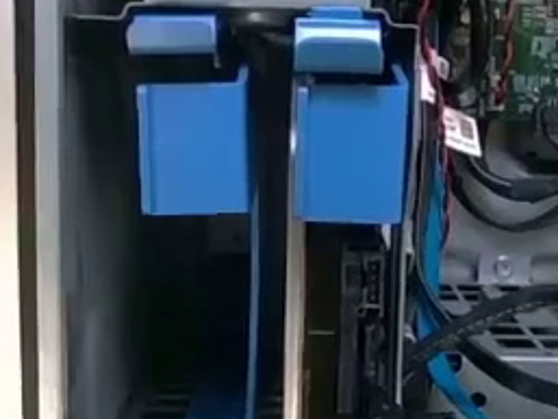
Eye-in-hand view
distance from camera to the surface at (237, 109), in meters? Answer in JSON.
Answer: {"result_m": 0.171}
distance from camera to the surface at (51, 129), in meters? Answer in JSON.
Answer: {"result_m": 0.162}
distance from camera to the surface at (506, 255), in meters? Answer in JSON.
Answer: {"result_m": 0.322}
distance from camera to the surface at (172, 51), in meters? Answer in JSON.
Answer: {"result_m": 0.167}
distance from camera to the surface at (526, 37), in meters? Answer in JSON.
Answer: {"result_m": 0.299}
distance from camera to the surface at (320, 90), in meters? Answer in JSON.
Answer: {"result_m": 0.164}
